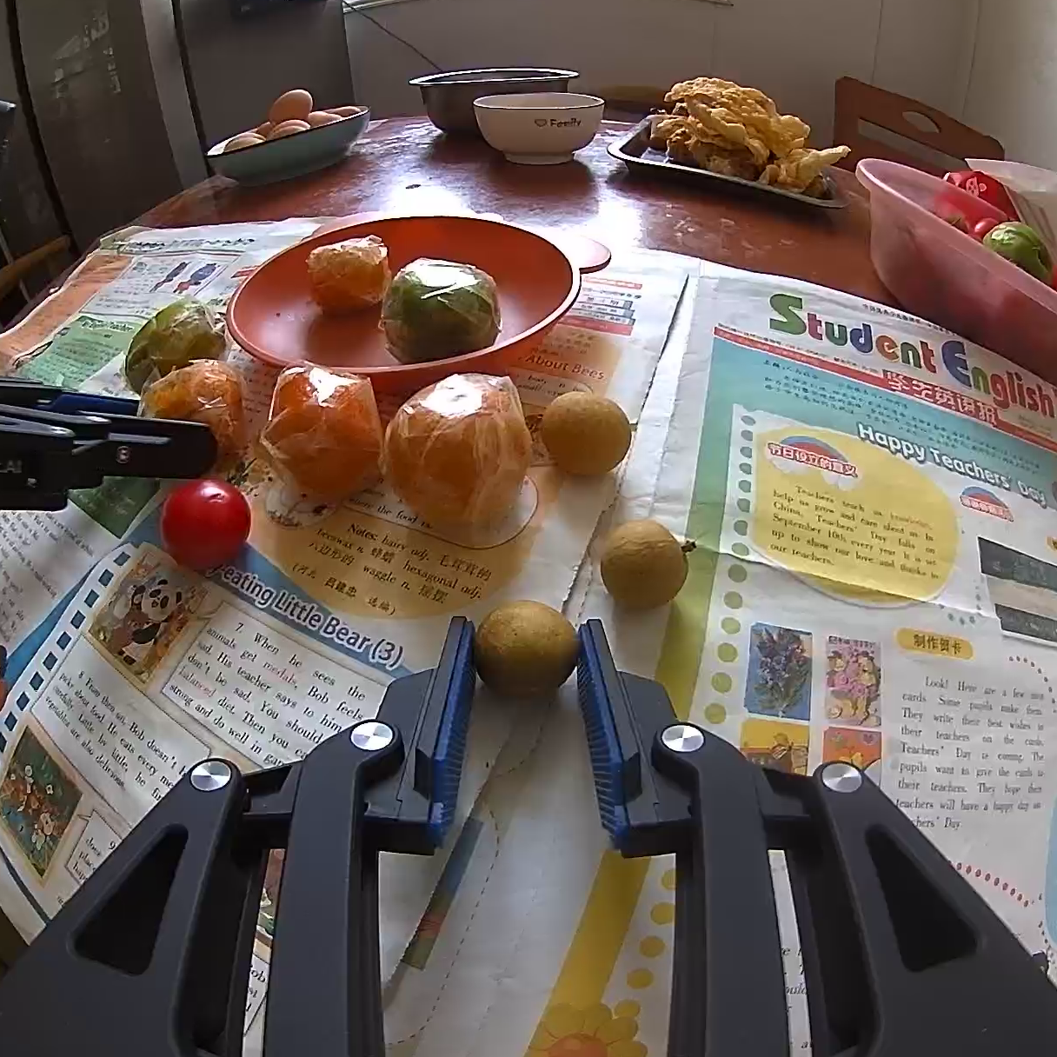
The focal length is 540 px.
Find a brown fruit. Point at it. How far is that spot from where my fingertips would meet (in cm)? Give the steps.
Where the fingertips would meet: at (529, 652), depth: about 12.9 cm
Brown fruit: at (526, 648), depth: about 11.2 cm
Forward = object depth - fingertip depth = 11.2 - 12.9 = -1.7 cm
Right of the fingertips: about -0.1 cm
Down from the fingertips: about -0.6 cm
Total distance = sqrt(forward^2 + right^2 + down^2) = sqrt((-1.7)^2 + (-0.1)^2 + (-0.6)^2) = 1.8 cm
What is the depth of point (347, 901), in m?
0.046
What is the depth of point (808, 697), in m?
0.120
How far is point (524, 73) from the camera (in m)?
0.509
